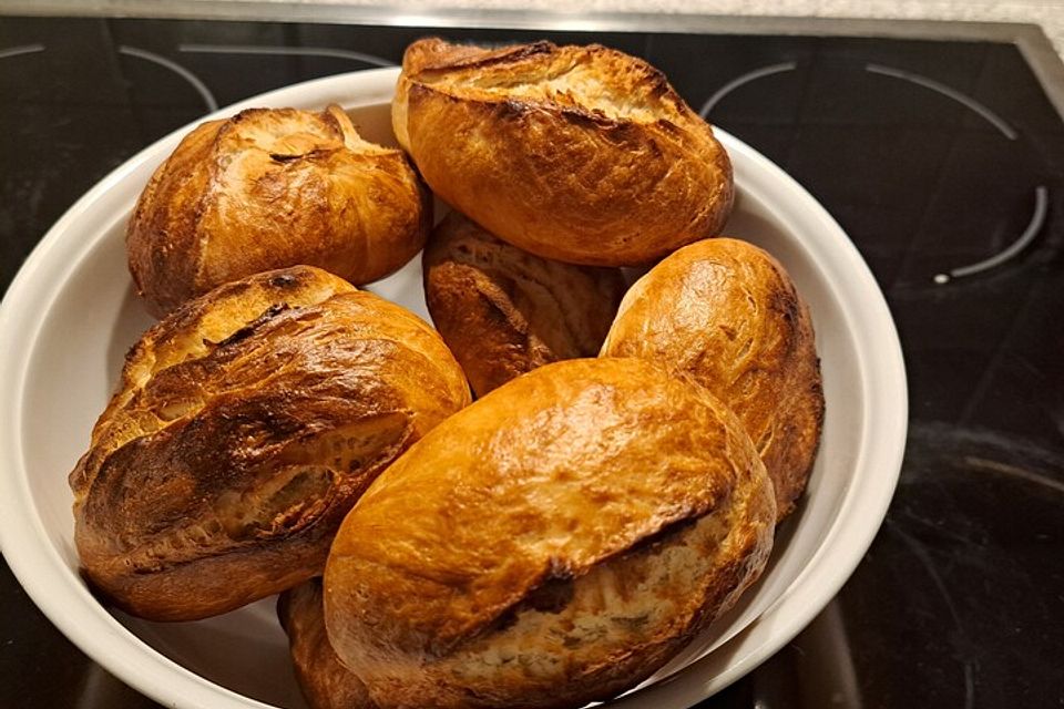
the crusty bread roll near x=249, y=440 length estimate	4.5 in
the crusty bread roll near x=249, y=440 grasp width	3.0 in
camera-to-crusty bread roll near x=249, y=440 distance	15.9 in
